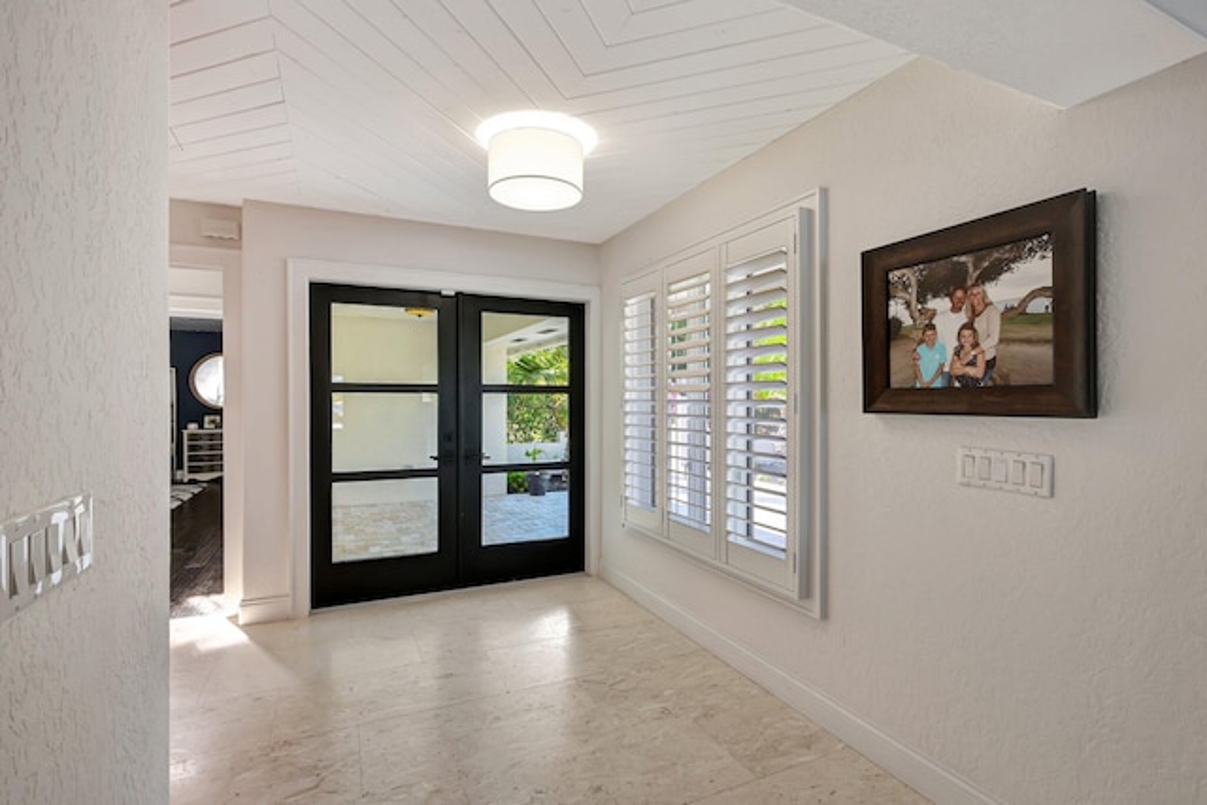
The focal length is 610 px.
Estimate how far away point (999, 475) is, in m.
1.766
